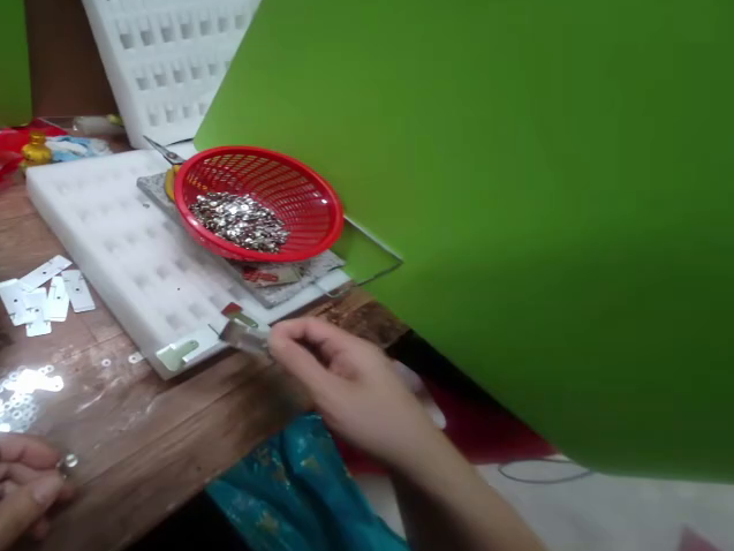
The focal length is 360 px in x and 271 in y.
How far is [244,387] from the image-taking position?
37.3 cm

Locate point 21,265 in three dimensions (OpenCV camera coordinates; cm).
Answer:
(-33.7, -0.2, 28.0)

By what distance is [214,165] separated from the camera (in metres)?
0.356

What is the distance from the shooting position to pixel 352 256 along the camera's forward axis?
44.6 cm

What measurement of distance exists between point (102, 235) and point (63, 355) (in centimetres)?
16.0

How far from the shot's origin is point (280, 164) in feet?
1.263

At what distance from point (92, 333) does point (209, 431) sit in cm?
15.5

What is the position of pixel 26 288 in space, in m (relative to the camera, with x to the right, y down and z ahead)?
(-0.315, 0.030, 0.271)

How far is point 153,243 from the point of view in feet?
1.107

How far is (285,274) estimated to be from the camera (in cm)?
38.6

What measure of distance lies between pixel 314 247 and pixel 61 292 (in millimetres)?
261

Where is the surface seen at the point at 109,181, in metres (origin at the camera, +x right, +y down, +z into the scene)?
(-0.277, -0.142, 0.347)

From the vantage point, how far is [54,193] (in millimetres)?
294

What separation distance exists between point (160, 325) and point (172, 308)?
2.5 centimetres

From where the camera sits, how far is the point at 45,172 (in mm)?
299

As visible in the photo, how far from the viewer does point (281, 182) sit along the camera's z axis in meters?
0.406
